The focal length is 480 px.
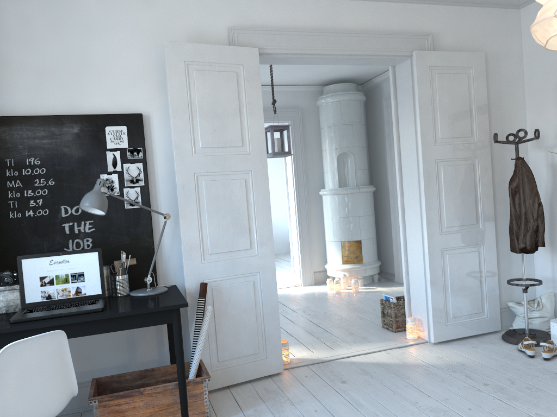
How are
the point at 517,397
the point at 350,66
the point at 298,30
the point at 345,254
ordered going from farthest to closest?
the point at 345,254 > the point at 350,66 > the point at 298,30 > the point at 517,397

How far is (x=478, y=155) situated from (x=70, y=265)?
3.18 metres

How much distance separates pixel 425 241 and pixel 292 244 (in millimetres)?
3289

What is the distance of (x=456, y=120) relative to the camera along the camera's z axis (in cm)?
390

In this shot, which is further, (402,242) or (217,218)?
(402,242)

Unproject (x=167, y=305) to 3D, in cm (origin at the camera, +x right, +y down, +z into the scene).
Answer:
(-59, 47, 256)

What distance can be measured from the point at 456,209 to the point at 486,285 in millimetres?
700

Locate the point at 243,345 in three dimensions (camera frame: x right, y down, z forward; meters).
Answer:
(-0.24, 0.89, 3.36)

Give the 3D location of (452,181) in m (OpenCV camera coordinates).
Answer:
(1.40, -0.29, 3.90)

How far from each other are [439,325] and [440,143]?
1.47m

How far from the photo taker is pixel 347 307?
5373 mm

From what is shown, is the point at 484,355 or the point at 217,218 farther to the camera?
the point at 484,355

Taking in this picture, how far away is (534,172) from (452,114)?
0.97m

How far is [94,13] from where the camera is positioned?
10.3 feet

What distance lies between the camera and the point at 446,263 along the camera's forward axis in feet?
12.8

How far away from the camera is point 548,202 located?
407 centimetres

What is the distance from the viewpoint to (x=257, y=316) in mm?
3411

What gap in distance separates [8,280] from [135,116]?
1264 mm

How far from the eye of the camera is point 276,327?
11.4 ft

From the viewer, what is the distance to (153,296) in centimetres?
286

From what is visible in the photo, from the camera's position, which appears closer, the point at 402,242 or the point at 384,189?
the point at 402,242

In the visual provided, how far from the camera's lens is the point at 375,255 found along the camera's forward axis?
21.6 feet

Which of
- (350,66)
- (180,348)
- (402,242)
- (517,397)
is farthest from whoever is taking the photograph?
(350,66)
